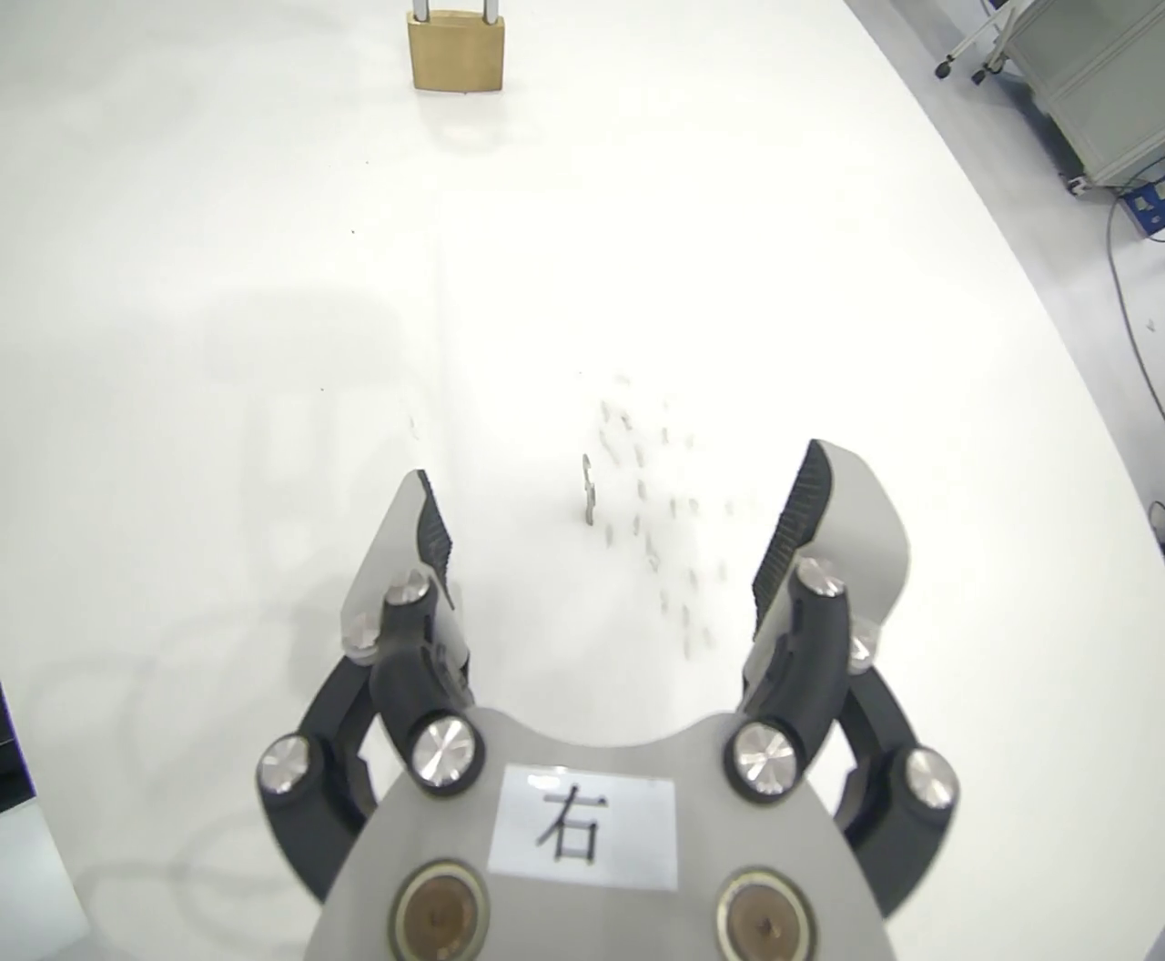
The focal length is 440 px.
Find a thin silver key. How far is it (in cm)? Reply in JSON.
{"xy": [588, 489], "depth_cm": 17.9}
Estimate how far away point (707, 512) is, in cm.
18.8
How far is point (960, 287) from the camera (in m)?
0.27
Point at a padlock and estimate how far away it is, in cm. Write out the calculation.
Position in the image: (454, 52)
Edge pixels: (409, 46), (504, 46)
Apparent size = 504 - 409 = 95 px
Physical size ~ 4.5 cm
Depth = focal length * physical size / apparent size = 440 * 4.5 / 95 = 20.8 cm
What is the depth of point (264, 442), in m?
0.16
